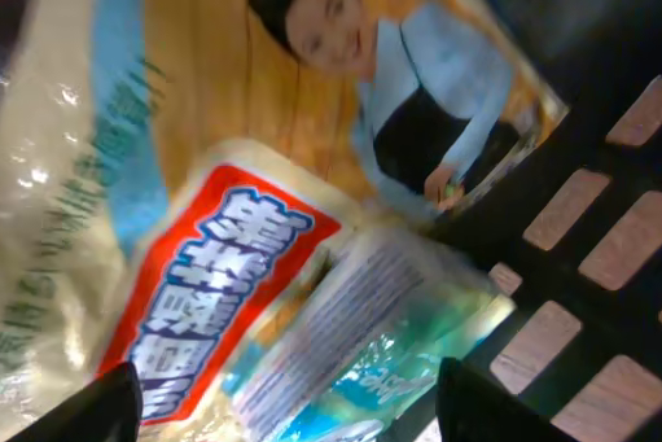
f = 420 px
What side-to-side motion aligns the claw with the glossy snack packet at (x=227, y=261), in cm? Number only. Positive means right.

-1.5

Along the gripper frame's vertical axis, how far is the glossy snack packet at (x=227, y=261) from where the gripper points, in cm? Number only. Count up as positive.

2.2

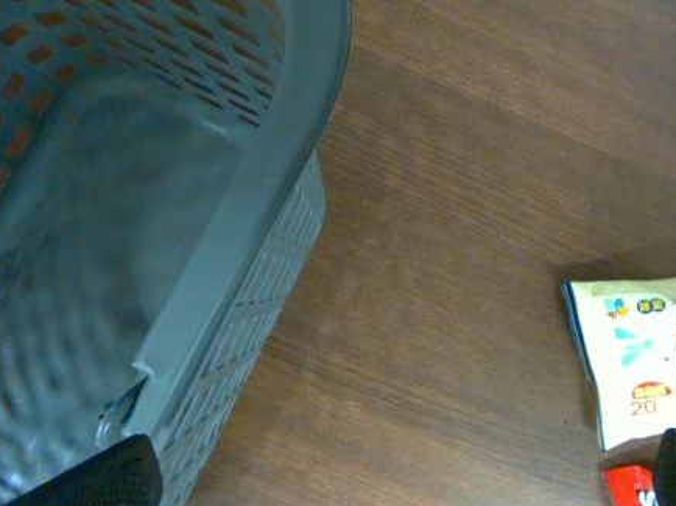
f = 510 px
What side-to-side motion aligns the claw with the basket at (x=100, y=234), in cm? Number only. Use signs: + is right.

-24.8

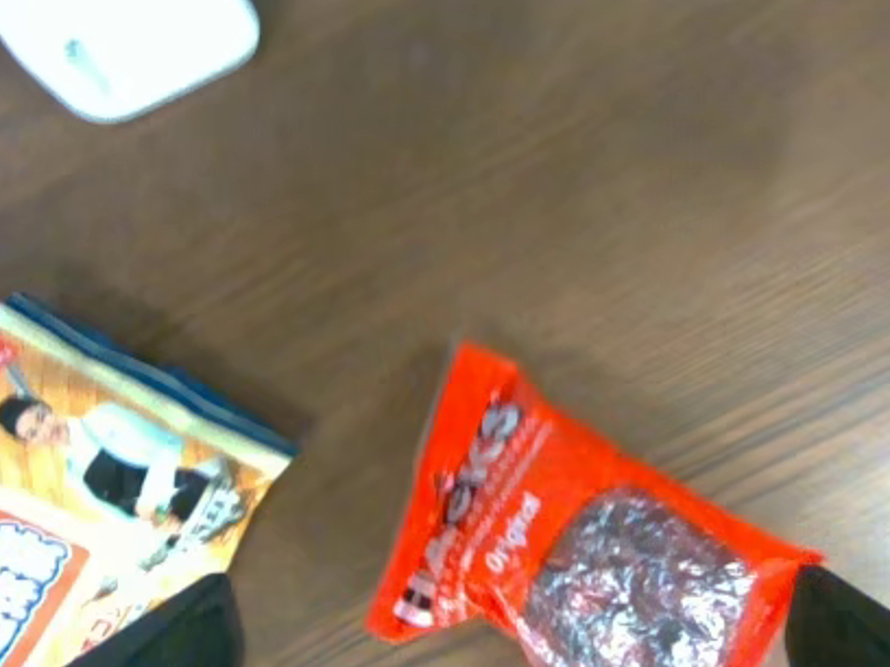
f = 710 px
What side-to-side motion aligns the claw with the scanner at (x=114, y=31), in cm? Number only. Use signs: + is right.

-16.2

